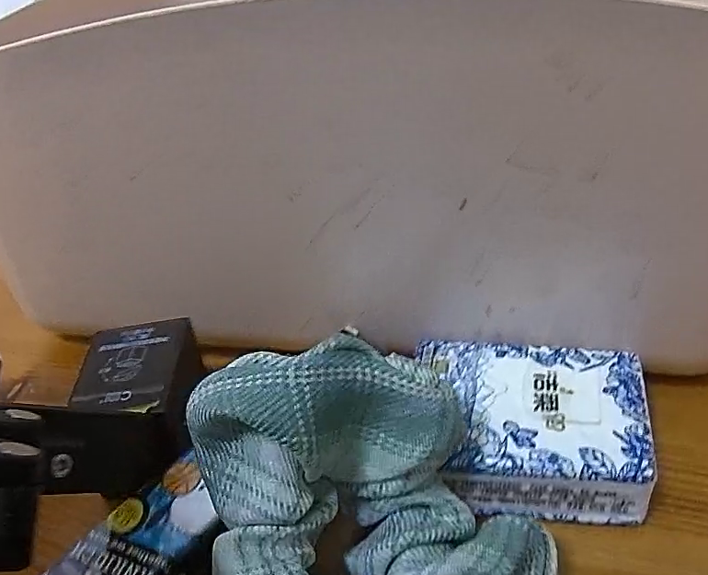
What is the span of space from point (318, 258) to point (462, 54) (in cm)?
6.9

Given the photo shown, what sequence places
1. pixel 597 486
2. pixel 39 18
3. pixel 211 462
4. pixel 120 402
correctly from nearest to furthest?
pixel 211 462 → pixel 597 486 → pixel 120 402 → pixel 39 18

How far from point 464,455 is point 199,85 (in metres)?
0.11

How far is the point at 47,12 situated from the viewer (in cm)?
26.7

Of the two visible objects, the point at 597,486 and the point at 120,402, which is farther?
the point at 120,402

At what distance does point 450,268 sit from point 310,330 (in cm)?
5.0

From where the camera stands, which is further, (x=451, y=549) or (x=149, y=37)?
(x=149, y=37)

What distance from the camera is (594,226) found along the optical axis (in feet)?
0.52

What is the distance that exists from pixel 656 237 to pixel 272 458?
10.6cm

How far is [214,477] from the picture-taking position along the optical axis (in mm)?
118

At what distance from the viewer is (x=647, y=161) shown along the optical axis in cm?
14.6

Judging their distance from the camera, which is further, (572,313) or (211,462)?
(572,313)

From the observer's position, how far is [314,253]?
0.18m

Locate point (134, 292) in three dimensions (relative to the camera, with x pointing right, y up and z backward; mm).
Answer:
(-70, 1, -214)

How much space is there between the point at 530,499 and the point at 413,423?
0.05m

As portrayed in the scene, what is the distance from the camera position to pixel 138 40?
15.3cm

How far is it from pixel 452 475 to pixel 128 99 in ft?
0.40

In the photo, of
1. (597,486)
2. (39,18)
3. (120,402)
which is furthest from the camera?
(39,18)

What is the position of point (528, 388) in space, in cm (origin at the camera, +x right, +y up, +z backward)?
(4.4, -2.5, -16.8)

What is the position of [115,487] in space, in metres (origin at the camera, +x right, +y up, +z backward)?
(-0.059, -0.045, -0.154)

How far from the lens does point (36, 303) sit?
9.26 inches

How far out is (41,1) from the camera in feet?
0.86

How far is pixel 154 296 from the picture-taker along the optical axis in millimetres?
213
